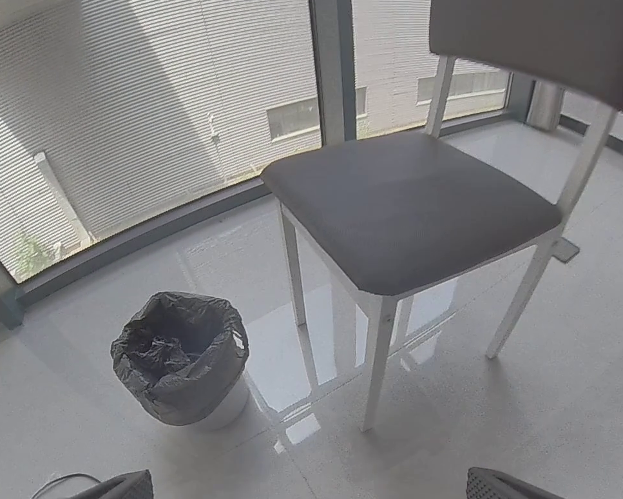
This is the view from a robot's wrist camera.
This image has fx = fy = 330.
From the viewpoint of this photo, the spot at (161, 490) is 52.3 centimeters away.
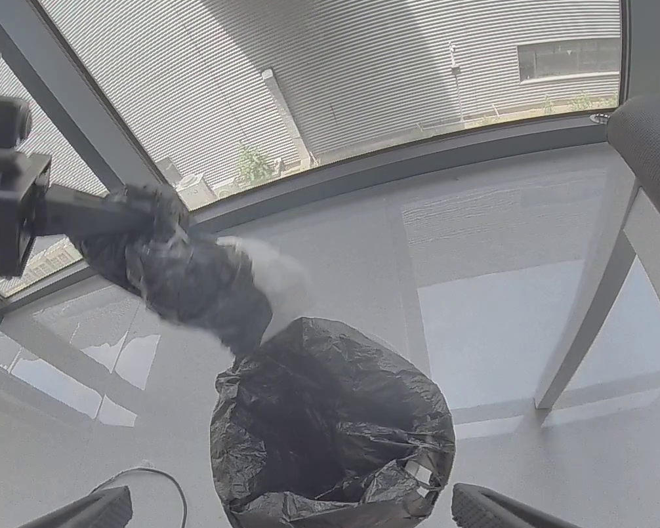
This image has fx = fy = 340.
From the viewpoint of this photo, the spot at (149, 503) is 47.5 centimeters away.
